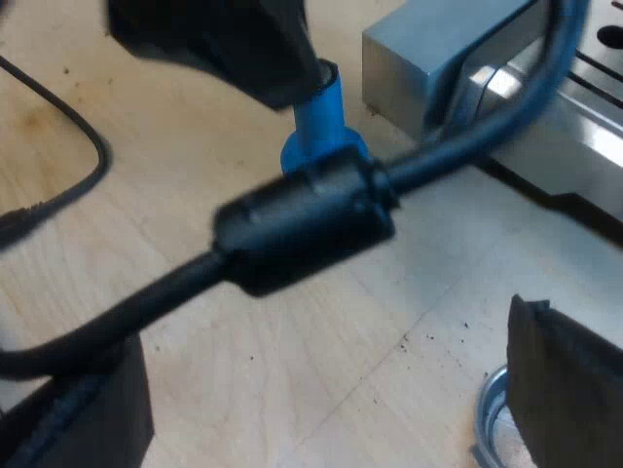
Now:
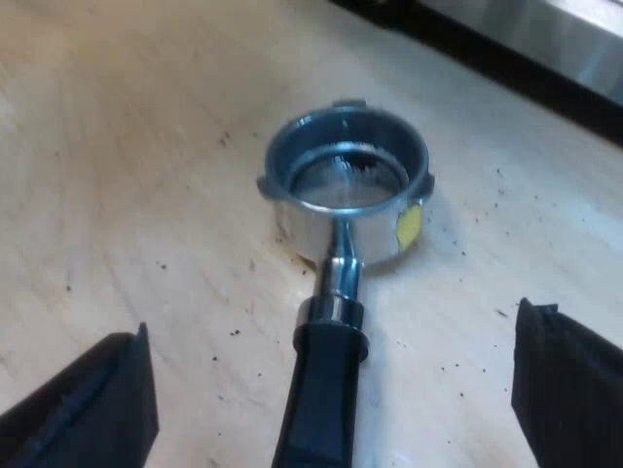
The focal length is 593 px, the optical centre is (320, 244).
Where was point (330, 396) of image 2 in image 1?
out of view
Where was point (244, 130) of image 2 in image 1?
[421, 330]
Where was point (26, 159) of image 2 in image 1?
[224, 360]
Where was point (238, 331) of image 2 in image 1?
out of view
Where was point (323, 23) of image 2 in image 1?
[485, 200]
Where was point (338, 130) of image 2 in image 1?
hidden
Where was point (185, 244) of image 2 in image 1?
out of view
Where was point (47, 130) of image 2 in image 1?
[239, 325]
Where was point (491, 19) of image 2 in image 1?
out of view
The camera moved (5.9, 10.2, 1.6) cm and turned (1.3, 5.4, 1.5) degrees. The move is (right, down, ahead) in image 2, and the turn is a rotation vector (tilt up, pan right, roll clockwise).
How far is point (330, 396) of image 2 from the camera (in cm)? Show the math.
In image 1: out of view, so can't triangulate
Depth ≈ 18.2 cm
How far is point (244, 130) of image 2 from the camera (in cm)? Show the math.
In image 1: (421, 330)
Lens distortion: small
With the camera's turn undone = (421, 330) rotated by (-1.3, -5.4, -1.5) degrees = (367, 341)
Shift in y = 341 - 130 = 211 px
Pixels from centre = 341 - 244 = 97 px
Depth = (focal length * move down - pixels from centre * move ahead) / shift = (593 * 10.2 - 97 * 1.6) / 211 = (6048.6 - 155.2) / 211 = 5893.4 / 211 = 27.9 cm
